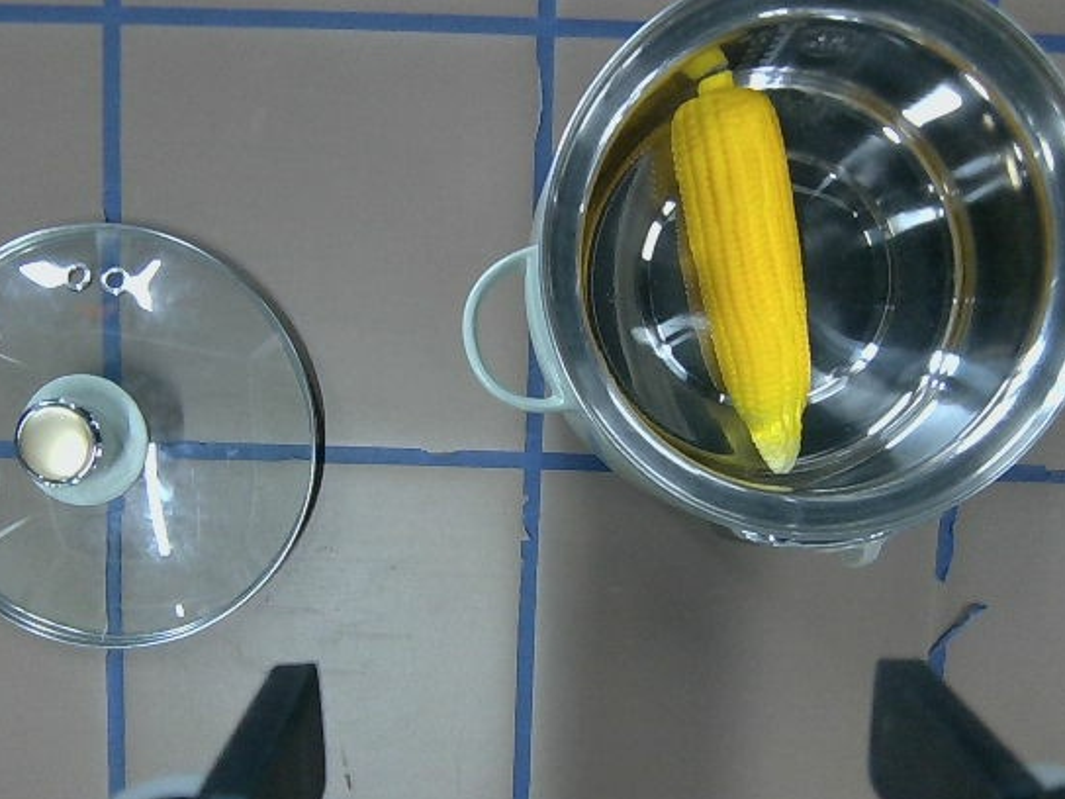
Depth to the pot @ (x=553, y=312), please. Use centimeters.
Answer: The estimated depth of the pot @ (x=553, y=312) from the camera is 38.2 centimeters.
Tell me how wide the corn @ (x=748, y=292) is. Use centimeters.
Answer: The breadth of the corn @ (x=748, y=292) is about 5.2 centimeters.
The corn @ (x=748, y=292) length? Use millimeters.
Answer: In real life, the corn @ (x=748, y=292) is about 187 millimeters long.
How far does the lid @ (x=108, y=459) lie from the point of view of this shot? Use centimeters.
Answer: The lid @ (x=108, y=459) has a depth from the camera of 47.3 centimeters.
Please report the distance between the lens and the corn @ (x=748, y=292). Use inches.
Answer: The camera sees the corn @ (x=748, y=292) at a depth of 16.5 inches.
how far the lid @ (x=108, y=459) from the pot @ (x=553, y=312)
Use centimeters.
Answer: The direct distance between the lid @ (x=108, y=459) and the pot @ (x=553, y=312) works out to 25.2 centimeters.
